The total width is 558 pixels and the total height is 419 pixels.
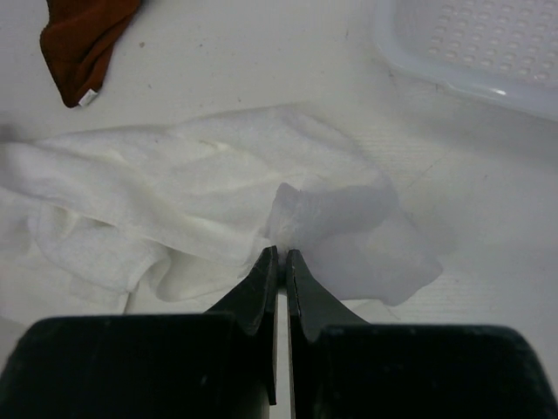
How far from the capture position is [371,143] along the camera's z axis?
1.096ft

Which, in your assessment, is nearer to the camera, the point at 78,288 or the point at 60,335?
the point at 60,335

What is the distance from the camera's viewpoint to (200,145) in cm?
35.5

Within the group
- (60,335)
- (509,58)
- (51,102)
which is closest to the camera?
(60,335)

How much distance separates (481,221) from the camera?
318mm

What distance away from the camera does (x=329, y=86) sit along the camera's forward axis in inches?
13.35

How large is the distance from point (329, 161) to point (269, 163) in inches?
2.27

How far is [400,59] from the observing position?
0.228 meters

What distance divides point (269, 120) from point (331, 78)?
7.5 centimetres

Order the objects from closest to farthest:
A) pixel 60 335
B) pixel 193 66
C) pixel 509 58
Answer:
pixel 60 335
pixel 509 58
pixel 193 66

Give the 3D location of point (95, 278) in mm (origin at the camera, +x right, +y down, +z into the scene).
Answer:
(-190, 64, 340)

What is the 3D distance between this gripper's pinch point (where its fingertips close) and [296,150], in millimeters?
191

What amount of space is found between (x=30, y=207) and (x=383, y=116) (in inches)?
15.53

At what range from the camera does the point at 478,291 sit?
32.3 cm

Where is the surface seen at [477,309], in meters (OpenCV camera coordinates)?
(0.182, 0.090, 0.324)

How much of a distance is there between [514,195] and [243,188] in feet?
0.831

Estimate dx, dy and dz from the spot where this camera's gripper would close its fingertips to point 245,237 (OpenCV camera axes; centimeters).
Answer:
(-3.9, 0.5, 19.0)

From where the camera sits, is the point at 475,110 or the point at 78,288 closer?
the point at 475,110

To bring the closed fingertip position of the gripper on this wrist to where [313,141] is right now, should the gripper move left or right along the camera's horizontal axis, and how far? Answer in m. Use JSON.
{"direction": "right", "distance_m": 0.027}

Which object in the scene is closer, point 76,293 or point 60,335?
point 60,335

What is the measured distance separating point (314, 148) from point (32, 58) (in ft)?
1.204

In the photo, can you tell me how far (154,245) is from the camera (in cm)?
34.0

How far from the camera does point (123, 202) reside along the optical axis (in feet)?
1.143

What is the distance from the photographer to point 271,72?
1.149ft

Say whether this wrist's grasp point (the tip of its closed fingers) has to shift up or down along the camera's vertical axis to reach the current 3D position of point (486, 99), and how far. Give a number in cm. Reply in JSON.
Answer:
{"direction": "up", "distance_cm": 9.3}

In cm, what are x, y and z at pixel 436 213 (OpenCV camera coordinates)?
(14.3, -0.2, 32.6)
